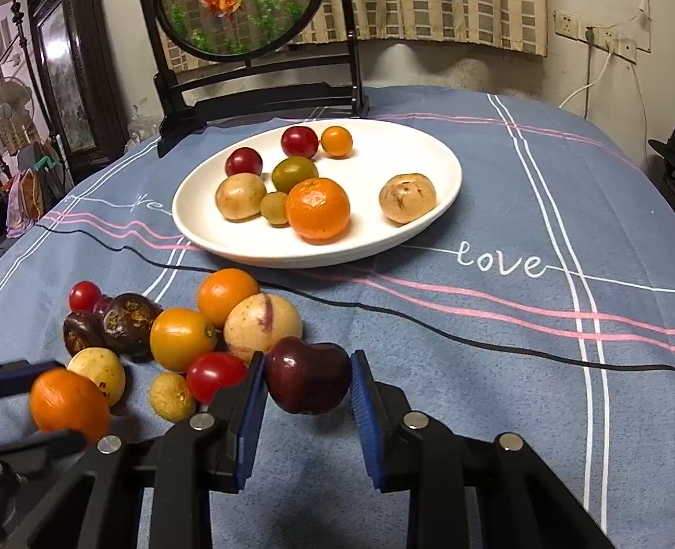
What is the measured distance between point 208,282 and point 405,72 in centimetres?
104.0

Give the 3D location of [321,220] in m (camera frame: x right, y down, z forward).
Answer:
(-0.011, -0.036, 0.213)

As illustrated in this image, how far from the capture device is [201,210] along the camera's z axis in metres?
0.270

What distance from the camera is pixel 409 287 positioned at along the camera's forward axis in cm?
19.9

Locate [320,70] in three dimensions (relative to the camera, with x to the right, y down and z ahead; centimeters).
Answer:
(-4.6, -72.2, 97.4)

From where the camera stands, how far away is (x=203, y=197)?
0.935 feet

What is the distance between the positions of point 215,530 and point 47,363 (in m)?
0.119

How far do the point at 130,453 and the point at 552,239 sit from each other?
27.7 cm

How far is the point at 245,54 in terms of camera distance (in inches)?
16.07

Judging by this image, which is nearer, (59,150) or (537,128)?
(537,128)

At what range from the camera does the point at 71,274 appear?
0.812ft

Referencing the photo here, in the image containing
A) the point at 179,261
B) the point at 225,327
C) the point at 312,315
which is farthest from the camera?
the point at 179,261

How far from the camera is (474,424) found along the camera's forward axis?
0.421 feet

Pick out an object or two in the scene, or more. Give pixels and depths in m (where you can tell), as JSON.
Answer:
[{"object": "white oval plate", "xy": [435, 147], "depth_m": 0.284}, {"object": "thin black cable", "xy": [471, 342]}, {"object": "dark red cherry", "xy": [308, 374], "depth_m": 0.104}]

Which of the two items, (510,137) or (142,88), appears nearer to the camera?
(510,137)

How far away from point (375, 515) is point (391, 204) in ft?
0.617

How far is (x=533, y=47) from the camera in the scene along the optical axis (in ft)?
1.996

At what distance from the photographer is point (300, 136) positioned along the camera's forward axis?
31.8 centimetres
